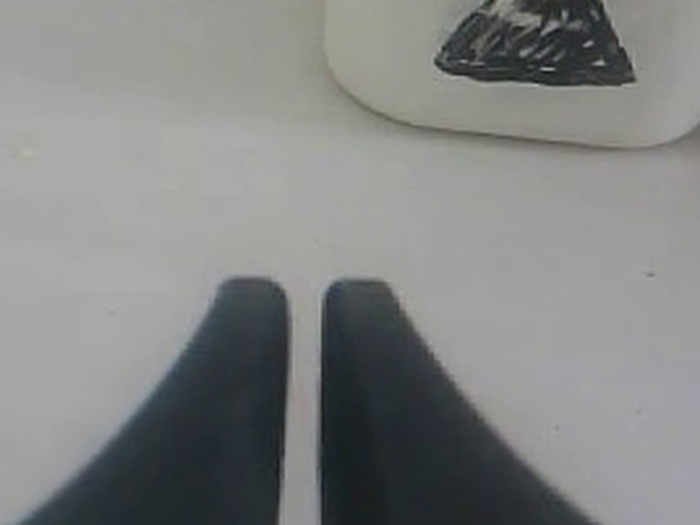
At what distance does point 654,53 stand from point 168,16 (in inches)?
8.00

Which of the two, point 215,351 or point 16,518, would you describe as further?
point 16,518

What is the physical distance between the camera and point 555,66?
463 mm

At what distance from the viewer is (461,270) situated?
1.421 feet

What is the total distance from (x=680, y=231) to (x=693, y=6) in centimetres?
8.0

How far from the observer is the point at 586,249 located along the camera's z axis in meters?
0.450

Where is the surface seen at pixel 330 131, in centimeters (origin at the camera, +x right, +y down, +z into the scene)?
(-0.7, -4.9, 48.4)

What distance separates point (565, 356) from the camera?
40.8 cm

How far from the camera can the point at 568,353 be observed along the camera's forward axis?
409 mm

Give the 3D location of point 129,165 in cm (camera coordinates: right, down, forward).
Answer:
(-7.8, -3.4, 45.3)

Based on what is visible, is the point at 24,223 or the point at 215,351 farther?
the point at 24,223

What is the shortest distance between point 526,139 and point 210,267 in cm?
14.6

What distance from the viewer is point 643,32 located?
1.486 feet

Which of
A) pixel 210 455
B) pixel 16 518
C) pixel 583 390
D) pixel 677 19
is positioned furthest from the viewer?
pixel 677 19

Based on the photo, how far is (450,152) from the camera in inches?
19.03

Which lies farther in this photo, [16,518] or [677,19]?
[677,19]

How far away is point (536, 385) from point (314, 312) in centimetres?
29.5

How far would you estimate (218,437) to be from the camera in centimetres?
8.8

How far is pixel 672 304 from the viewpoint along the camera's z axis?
43.4 centimetres

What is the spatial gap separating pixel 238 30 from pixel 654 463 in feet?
0.838

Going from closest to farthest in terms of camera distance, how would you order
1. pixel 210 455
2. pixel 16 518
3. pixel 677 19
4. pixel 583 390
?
pixel 210 455
pixel 16 518
pixel 583 390
pixel 677 19

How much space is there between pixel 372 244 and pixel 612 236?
87 millimetres

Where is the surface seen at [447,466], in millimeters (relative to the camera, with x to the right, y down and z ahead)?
(6, 13, 85)
